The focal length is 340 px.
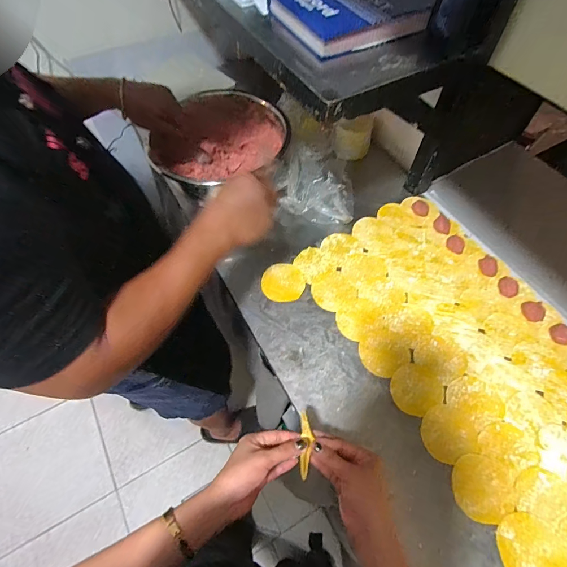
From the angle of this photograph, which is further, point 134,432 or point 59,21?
point 134,432

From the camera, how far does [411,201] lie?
732mm

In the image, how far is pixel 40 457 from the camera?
1.224 meters

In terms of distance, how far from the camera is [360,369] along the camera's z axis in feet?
1.834

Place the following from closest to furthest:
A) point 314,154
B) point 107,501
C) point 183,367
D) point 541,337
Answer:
1. point 541,337
2. point 314,154
3. point 183,367
4. point 107,501

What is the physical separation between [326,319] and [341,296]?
55 mm

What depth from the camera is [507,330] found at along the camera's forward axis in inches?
23.19

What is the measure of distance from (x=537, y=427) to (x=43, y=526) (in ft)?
4.888

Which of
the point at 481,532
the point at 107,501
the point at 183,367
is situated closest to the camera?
the point at 481,532

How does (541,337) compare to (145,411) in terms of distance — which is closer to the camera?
(541,337)

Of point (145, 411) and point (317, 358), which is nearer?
point (317, 358)

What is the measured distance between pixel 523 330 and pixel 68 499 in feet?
4.842

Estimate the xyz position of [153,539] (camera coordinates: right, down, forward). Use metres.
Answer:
(-0.129, 0.253, 0.333)

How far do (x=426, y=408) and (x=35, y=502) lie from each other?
138.7cm

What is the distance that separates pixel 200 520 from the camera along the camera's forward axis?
0.351 meters

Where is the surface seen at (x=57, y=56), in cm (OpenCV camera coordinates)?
(-42.8, -42.9, 63.6)

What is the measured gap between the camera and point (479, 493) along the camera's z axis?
1.532ft

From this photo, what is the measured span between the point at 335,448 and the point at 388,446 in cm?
12.8

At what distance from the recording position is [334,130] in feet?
2.492

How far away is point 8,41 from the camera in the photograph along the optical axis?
21.46 inches

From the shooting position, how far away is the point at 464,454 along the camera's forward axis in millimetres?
491

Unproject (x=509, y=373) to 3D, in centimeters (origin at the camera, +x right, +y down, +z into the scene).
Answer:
(37.0, 14.7, 55.1)

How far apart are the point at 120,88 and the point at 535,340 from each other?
82.9 cm
